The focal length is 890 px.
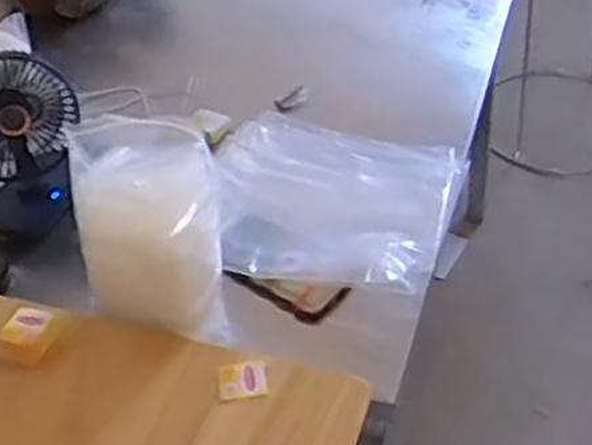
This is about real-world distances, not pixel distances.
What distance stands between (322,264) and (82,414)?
0.958 feet

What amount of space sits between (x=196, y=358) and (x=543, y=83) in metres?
1.362

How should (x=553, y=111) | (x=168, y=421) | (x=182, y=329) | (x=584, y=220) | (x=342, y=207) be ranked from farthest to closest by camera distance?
(x=553, y=111), (x=584, y=220), (x=342, y=207), (x=182, y=329), (x=168, y=421)

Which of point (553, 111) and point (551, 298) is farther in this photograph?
point (553, 111)

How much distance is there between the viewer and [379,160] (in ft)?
3.710

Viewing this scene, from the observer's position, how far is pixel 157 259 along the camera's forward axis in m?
0.863

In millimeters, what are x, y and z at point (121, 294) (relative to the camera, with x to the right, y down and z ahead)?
(-178, 73, 924)

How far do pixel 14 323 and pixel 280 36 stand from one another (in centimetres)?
80.0

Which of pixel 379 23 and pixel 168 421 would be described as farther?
pixel 379 23

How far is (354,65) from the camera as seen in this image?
1521 mm

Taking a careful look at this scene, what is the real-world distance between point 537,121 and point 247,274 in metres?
1.076

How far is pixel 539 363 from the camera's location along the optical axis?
1530mm

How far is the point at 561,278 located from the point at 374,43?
21.42 inches

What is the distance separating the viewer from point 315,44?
1.518 m

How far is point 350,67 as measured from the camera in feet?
5.006

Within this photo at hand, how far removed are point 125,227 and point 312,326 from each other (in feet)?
0.848

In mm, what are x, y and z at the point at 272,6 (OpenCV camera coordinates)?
(-40, -368, 1507)

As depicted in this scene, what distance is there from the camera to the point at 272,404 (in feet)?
2.703

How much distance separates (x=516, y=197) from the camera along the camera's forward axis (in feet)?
5.629

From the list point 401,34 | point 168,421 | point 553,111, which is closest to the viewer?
point 168,421

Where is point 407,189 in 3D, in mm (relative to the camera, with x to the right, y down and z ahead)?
(135, -40, 1072)

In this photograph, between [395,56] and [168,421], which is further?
[395,56]

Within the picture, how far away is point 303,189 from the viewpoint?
1084mm
